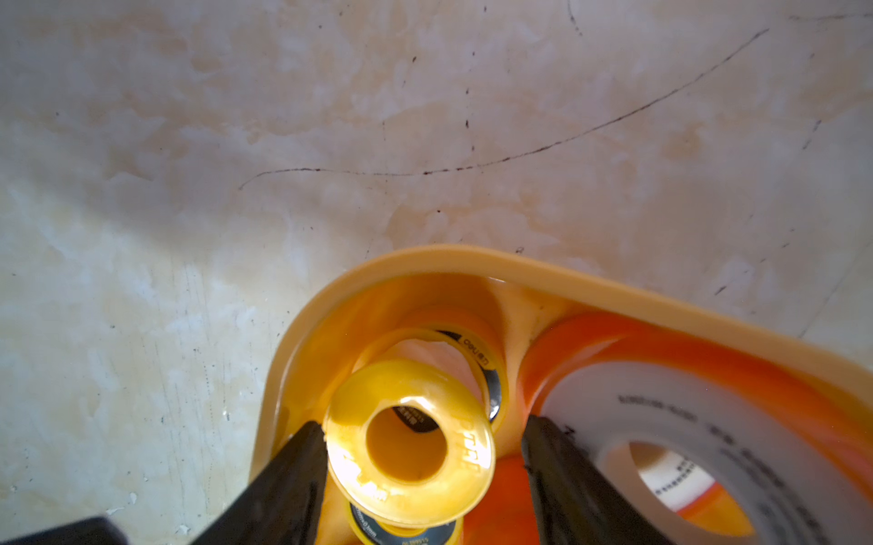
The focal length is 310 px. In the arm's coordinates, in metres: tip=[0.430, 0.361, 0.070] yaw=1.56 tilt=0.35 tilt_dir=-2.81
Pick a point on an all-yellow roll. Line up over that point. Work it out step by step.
All-yellow roll: at (350, 472)
Where the gripper would land: (432, 417)
Gap right in the image ≈ -0.023 m
Gap up in the image ≈ -0.007 m
Image right, in the arm's axes = (cos(yaw), sin(yaw)) = (cos(1.56), sin(1.56)) = (0.011, 1.000)
Image up, in the arm's axes = (-sin(yaw), cos(yaw)) = (-1.000, 0.011)
Move = gap right × image right + gap up × image up = -0.023 × (0.011, 1.000) + (-0.007) × (-1.000, 0.011) = (0.007, -0.023) m
Goal = tip + move = (0.430, 0.361) + (0.007, -0.023) = (0.437, 0.338) m
Distance to move = √(0.007² + (-0.023)²) = 0.024 m
Lined up before moving (within 0.02 m)? 0.024 ≥ 0.02, so no
